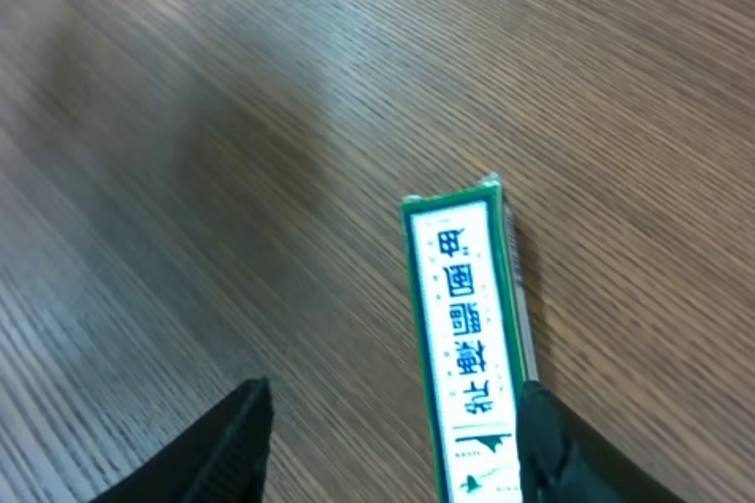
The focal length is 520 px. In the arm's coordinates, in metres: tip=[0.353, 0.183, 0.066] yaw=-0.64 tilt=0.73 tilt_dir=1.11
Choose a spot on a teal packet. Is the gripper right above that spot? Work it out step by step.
Teal packet: pixel (470, 311)
Where the gripper would land: (423, 392)
Gap right in the image ≈ 0.014 m
Gap up in the image ≈ 0.022 m
Image right, in the arm's axes = (cos(yaw), sin(yaw)) = (cos(-0.64), sin(-0.64)) = (0.802, -0.597)
Image up, in the arm's axes = (-sin(yaw), cos(yaw)) = (0.597, 0.802)
Move = gap right × image right + gap up × image up = 0.014 × (0.802, -0.597) + 0.022 × (0.597, 0.802) = (0.024, 0.009) m
Target = tip + move = (0.353, 0.183) + (0.024, 0.009) = (0.377, 0.192) m
Distance to move = √(0.024² + 0.009²) = 0.026 m
Lined up (within 0.02 m)? 0.026 ≥ 0.02, so no
